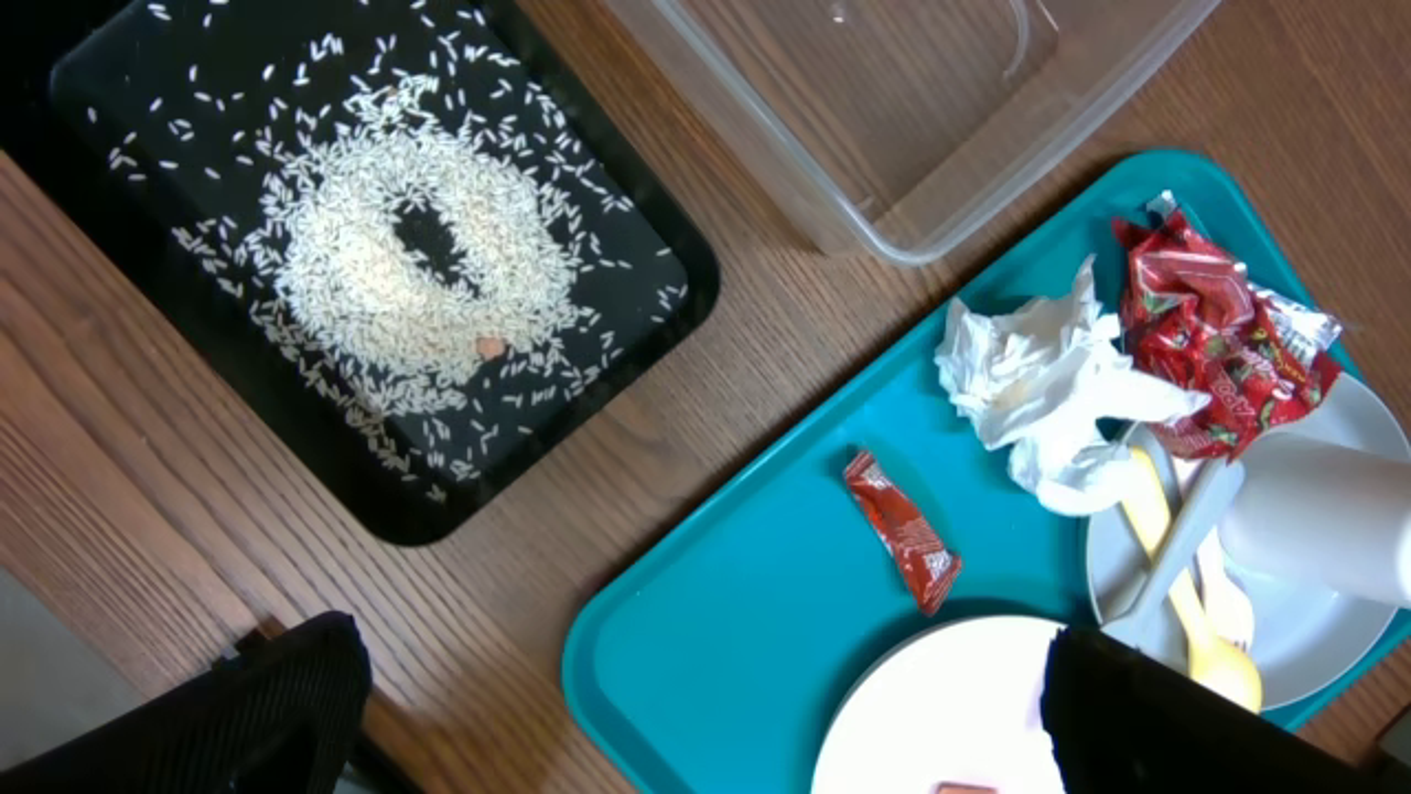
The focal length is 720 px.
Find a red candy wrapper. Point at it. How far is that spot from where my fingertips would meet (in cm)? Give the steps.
Where the fingertips would meet: pixel (700, 652), depth ≈ 9.5 cm
Red candy wrapper: pixel (929, 563), depth ≈ 34.8 cm
Ahead = object depth - fingertip depth = 34.8 - 9.5 = 25.3 cm
Right of the fingertips ≈ 10.9 cm
Down from the fingertips ≈ 4.6 cm
Straight-line distance = √(ahead² + right² + down²) = √(25.3² + 10.9² + 4.6²) = 27.9 cm
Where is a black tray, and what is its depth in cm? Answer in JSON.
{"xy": [56, 142], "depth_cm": 30.1}
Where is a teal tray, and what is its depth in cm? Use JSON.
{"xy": [728, 640], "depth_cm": 35.8}
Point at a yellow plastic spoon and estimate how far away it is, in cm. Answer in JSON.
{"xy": [1222, 664], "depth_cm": 36.0}
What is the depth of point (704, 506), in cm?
33.9
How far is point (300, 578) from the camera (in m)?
0.34
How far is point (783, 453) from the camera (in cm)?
34.5
